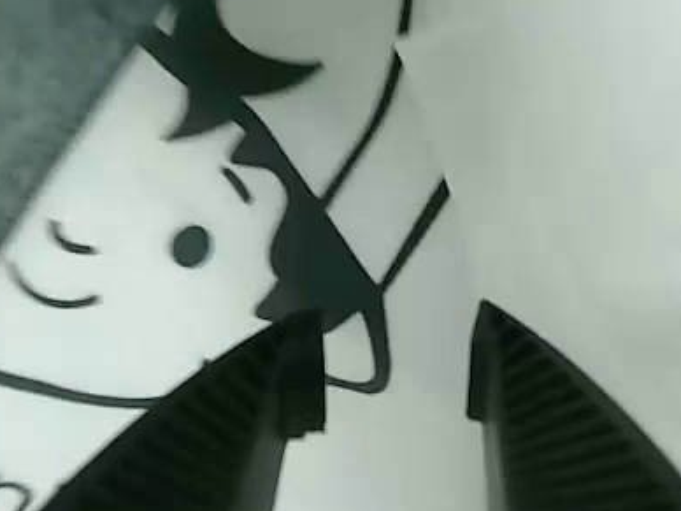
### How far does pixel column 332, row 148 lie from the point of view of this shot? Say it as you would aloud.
Seventeen centimetres.

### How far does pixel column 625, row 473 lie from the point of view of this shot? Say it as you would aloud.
Nine centimetres.

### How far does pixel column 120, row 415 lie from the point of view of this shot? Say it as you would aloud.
Twenty centimetres.

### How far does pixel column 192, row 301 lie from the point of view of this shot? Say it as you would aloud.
Eighteen centimetres.

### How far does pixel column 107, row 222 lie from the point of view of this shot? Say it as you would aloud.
Eighteen centimetres.

